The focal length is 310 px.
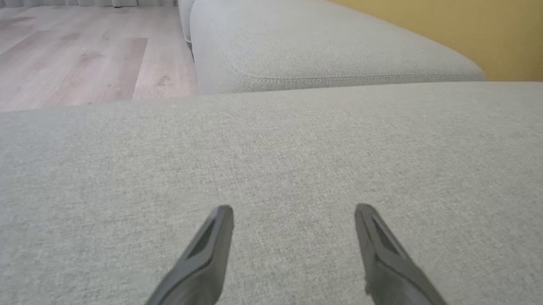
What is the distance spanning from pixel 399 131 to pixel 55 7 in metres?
3.591

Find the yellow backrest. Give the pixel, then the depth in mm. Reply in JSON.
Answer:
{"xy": [490, 4], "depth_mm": 679}

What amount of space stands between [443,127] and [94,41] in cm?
220.6

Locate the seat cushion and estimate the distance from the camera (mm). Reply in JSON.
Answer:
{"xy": [292, 138], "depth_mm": 232}

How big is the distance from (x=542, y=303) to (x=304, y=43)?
55.9 cm

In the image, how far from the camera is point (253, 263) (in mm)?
135

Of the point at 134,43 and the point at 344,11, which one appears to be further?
the point at 134,43

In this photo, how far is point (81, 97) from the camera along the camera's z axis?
126.5 centimetres

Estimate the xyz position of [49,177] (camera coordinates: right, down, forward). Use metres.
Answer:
(-0.130, 0.015, 0.188)

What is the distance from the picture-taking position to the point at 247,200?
0.170m

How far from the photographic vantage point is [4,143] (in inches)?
9.05

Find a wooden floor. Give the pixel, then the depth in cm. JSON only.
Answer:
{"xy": [44, 60], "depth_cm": 163.9}

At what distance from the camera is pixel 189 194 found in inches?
6.87

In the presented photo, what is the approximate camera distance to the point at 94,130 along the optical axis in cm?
24.5

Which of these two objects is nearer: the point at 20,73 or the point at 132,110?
the point at 132,110

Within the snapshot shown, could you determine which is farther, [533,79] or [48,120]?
[533,79]

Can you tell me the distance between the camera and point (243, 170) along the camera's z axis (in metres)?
0.195

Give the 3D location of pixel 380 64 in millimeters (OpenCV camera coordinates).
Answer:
(198, -159, 572)

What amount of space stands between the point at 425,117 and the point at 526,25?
547 millimetres

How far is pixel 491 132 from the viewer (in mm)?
250
